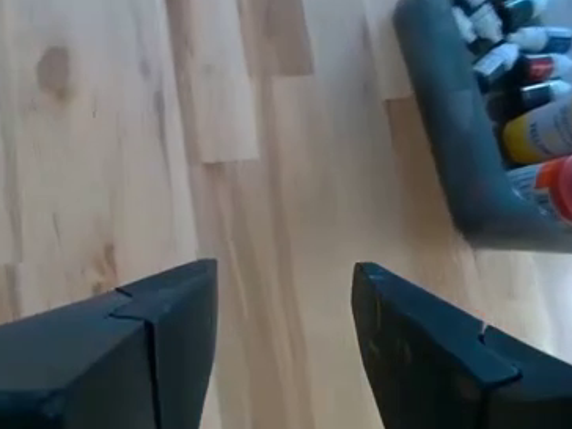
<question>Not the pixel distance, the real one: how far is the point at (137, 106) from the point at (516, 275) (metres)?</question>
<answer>Between the point at (137, 106) and the point at (516, 275), the distance is 0.265 m.</answer>
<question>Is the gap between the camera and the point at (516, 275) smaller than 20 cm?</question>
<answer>no</answer>
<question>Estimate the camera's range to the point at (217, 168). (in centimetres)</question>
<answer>Seen from the camera, the point at (217, 168) lies at a depth of 29.0 cm.</answer>
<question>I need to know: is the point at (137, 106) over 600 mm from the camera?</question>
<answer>no</answer>
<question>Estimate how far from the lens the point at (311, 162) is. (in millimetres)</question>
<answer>The point at (311, 162) sits 310 mm from the camera.</answer>
